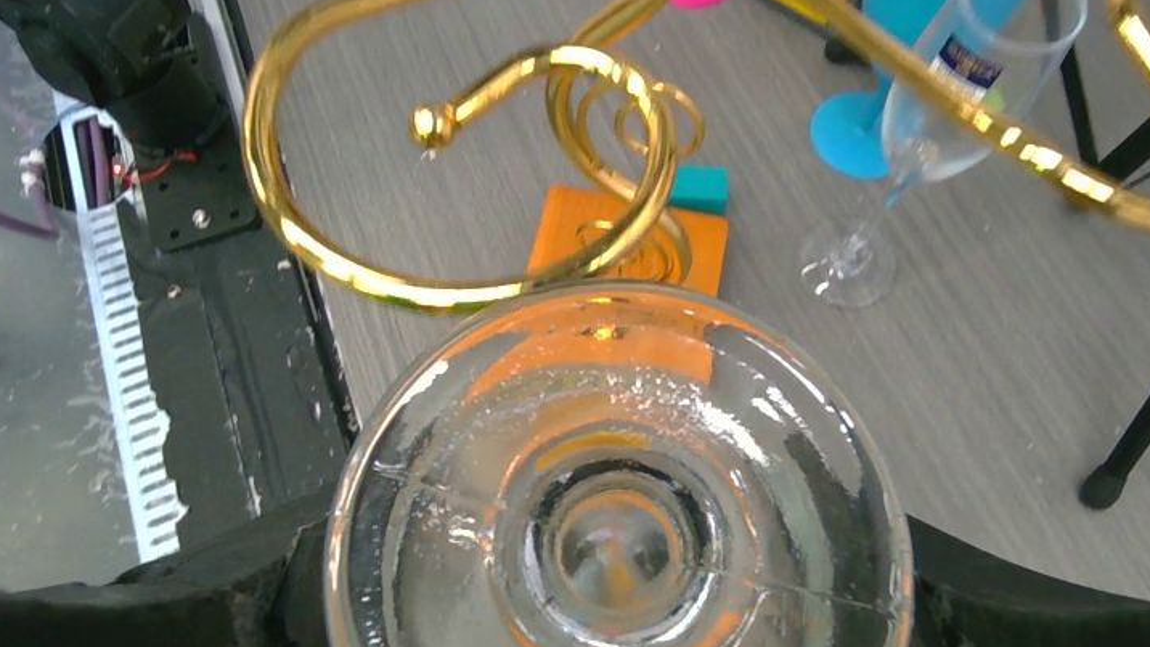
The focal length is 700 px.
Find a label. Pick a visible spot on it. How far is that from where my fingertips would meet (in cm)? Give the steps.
Where the fingertips would meet: at (602, 450), depth ≈ 14.9 cm
Label: at (961, 68), depth ≈ 27.4 cm
Ahead = object depth - fingertip depth = 27.4 - 14.9 = 12.5 cm
Right of the fingertips ≈ 14.0 cm
Down from the fingertips ≈ -13.7 cm
Straight-line distance = sqrt(ahead^2 + right^2 + down^2) = sqrt(12.5^2 + 14.0^2 + (-13.7)^2) = 23.2 cm
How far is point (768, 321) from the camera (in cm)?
45.1
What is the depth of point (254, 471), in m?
0.41
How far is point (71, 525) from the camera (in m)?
0.40
